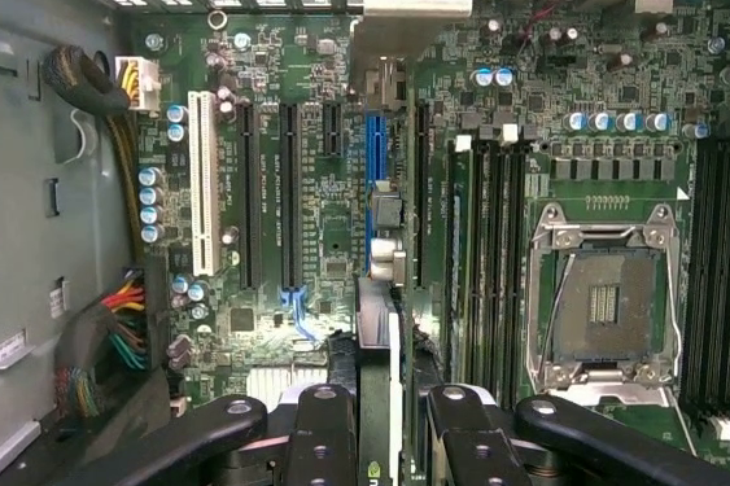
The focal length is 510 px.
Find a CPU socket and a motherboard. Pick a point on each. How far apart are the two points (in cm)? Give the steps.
CPU socket: at (604, 338), depth ≈ 25.8 cm
Motherboard: at (578, 160), depth ≈ 24.5 cm
Gap across the image ≈ 9.2 cm
Depth gap = 25.8 - 24.5 = 1.3 cm
Total distance = √(gap across the image² + depth gap²) = √(9.2² + 1.3²) = 9.3 cm
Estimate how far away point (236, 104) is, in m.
0.24
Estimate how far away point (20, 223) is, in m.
0.17
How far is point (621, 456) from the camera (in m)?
0.08
